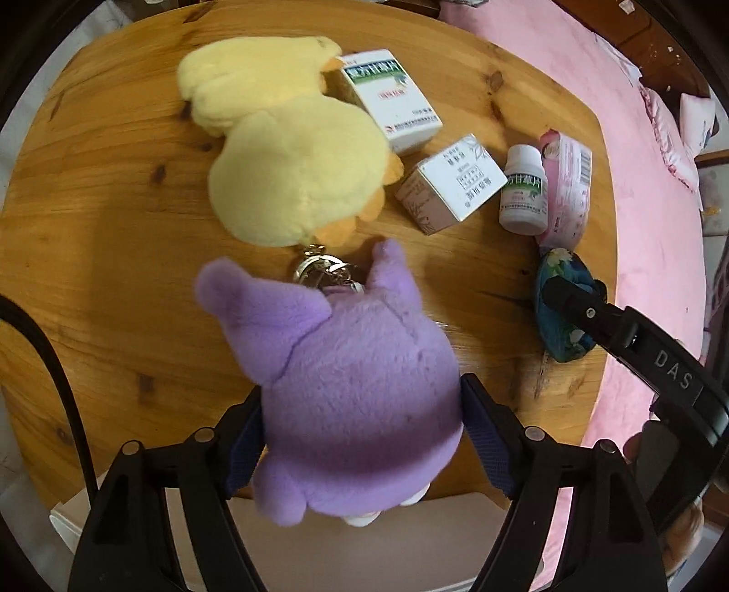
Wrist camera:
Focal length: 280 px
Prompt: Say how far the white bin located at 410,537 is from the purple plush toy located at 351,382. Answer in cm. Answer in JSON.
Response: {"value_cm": 11.4}

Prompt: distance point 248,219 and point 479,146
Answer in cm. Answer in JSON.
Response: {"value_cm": 11.3}

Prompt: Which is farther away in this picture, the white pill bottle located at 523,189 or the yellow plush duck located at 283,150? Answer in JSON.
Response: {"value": "white pill bottle"}

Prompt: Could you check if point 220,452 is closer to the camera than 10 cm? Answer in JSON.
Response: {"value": true}

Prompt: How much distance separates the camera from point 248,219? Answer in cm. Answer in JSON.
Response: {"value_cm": 10.1}

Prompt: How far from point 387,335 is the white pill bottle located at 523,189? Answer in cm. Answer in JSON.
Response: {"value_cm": 12.2}

